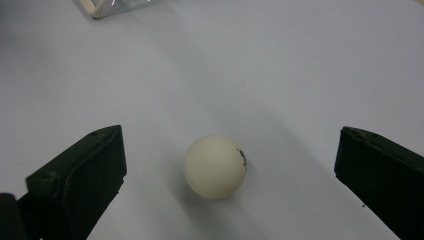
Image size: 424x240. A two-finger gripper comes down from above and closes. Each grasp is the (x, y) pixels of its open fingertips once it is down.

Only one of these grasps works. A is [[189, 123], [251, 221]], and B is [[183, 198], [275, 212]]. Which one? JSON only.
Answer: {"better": "A", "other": "slips"}

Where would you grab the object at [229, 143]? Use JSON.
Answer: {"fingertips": [[171, 155], [256, 186]]}

